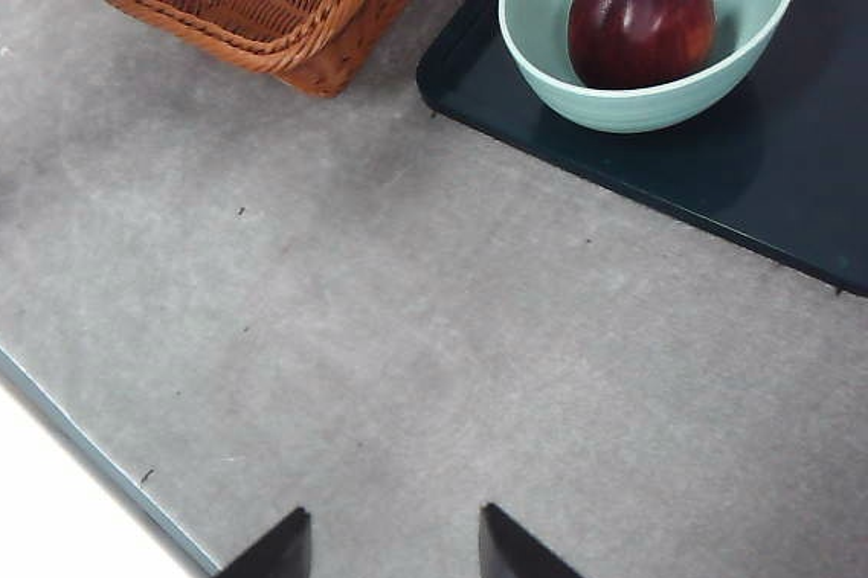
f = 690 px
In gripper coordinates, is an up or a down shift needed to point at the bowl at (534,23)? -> up
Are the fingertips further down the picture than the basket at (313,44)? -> yes
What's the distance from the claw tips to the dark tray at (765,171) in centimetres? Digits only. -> 26.8
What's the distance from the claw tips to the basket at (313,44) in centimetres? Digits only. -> 29.3
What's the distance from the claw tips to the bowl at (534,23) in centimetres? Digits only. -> 28.7
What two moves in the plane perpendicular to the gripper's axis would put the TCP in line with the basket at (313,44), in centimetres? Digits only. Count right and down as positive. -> [-3.9, -9.6]
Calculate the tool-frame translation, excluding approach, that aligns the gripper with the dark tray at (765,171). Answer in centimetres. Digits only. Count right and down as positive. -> [16.3, -4.1]
